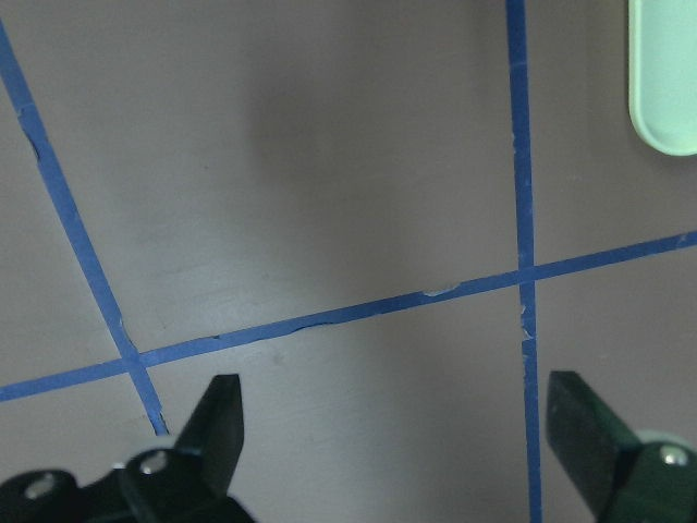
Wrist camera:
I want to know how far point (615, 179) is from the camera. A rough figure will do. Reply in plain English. Approximately 293 mm.
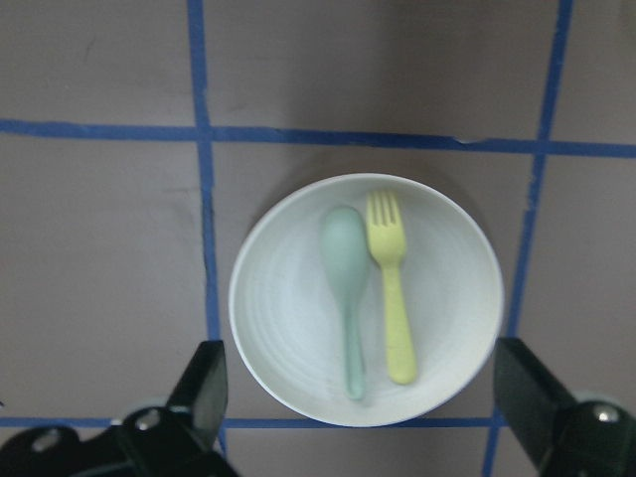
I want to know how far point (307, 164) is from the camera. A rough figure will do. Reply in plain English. Approximately 330 mm.
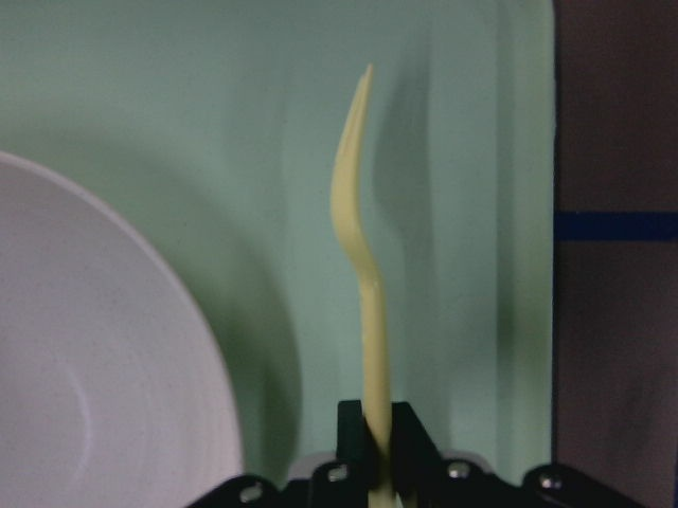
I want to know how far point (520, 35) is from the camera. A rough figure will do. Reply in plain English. Approximately 158 mm.
